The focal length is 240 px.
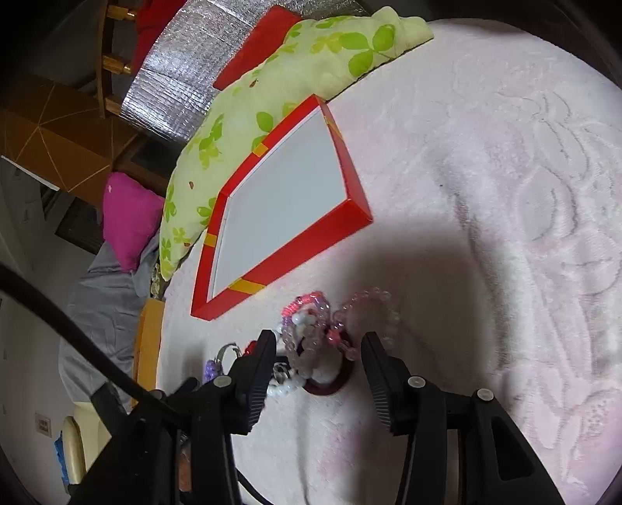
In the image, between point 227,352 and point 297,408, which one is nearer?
point 297,408

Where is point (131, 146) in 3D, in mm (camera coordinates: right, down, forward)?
(-845, -589, 738)

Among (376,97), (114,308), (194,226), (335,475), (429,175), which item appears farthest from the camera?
(114,308)

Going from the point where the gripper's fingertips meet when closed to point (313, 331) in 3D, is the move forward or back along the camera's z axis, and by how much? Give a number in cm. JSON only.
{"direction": "forward", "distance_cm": 3.8}

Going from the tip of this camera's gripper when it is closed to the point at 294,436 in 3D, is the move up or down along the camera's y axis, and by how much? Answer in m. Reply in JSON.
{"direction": "down", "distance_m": 0.088}

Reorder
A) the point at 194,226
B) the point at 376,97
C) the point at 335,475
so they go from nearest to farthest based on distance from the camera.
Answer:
the point at 335,475, the point at 376,97, the point at 194,226

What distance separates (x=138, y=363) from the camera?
1.682 feet

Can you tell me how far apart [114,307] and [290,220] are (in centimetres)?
93.6

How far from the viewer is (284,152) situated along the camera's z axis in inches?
12.89

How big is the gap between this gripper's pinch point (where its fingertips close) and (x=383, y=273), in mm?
62

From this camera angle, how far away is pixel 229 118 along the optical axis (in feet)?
1.165

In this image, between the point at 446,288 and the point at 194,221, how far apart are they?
53.0 cm

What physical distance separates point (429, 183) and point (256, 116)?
326 millimetres

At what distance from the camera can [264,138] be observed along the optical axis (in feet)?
1.168

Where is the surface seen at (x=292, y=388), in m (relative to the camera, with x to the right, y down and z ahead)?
(-0.017, 0.086, 0.164)

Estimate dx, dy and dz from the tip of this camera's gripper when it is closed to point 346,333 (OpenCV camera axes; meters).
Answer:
(0.020, 0.003, 0.026)

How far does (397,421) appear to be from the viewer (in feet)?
0.204

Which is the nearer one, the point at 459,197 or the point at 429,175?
the point at 459,197

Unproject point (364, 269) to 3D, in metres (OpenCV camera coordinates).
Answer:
(0.034, -0.003, 0.164)

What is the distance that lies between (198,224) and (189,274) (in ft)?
0.391

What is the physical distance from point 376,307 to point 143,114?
48.42 inches

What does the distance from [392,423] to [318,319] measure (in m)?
0.111

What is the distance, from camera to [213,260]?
0.359 m

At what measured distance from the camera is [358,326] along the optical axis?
151 mm

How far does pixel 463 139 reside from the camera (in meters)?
0.136

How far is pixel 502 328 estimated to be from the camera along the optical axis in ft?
0.292

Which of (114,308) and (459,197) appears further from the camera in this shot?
(114,308)
